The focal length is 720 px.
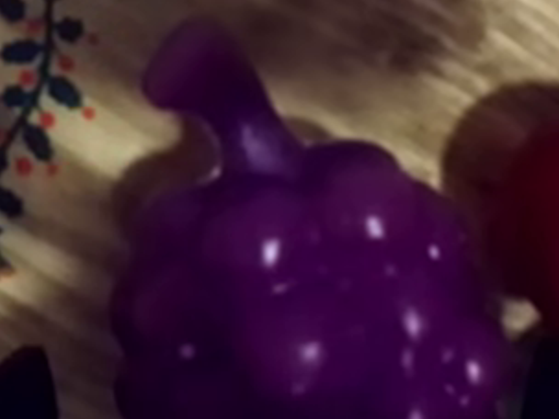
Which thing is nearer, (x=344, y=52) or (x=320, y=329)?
(x=320, y=329)

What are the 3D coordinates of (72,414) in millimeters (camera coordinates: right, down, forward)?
(-47, 46, 152)

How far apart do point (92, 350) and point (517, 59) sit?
11.3cm

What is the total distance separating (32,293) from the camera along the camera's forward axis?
0.146m

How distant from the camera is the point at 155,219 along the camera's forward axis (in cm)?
11.3

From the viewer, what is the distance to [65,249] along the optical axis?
0.145 metres

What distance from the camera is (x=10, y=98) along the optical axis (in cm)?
13.6

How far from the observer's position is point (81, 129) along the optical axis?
14.0 centimetres

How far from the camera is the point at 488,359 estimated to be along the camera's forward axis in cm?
11.0

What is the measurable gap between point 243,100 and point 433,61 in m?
0.058

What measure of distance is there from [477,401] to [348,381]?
0.023 m

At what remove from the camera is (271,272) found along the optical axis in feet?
0.338

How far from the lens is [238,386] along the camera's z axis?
3.97 inches

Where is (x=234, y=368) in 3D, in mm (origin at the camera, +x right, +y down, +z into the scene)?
(-7, 23, 102)

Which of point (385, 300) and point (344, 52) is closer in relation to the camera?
point (385, 300)

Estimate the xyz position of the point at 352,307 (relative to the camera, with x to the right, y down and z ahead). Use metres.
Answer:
(0.011, 0.015, 0.104)

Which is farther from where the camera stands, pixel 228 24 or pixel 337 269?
pixel 228 24

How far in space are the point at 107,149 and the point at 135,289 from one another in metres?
0.043

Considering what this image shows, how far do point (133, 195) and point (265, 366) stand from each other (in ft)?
0.188

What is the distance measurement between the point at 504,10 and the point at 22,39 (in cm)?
10.2

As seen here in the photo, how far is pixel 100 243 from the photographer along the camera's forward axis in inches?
5.74
